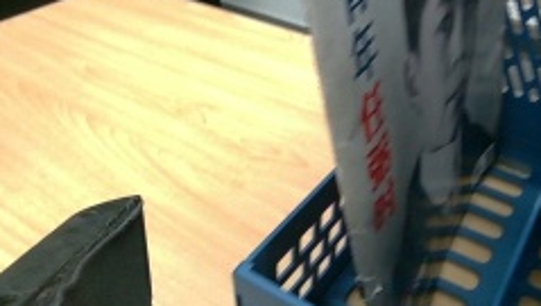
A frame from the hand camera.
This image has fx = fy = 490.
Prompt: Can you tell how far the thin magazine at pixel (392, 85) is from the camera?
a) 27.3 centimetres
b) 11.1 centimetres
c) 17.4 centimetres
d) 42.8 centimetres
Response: c)

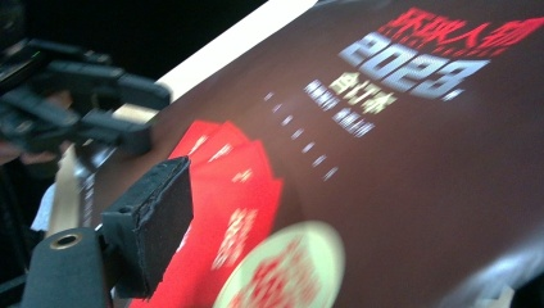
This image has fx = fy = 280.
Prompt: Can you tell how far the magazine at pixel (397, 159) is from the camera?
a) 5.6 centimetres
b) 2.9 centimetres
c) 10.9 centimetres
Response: c)

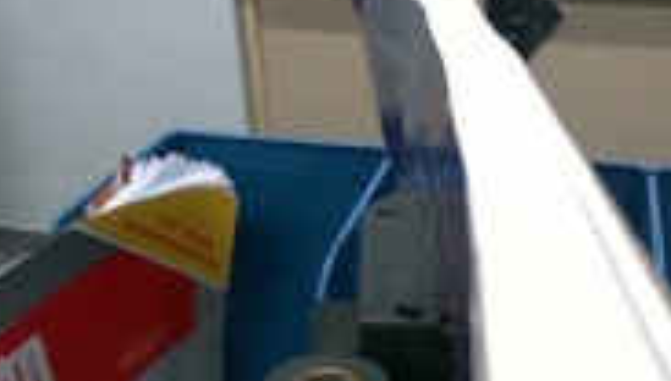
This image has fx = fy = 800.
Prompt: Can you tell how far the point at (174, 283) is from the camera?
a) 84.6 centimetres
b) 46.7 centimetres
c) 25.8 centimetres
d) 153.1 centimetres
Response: c)

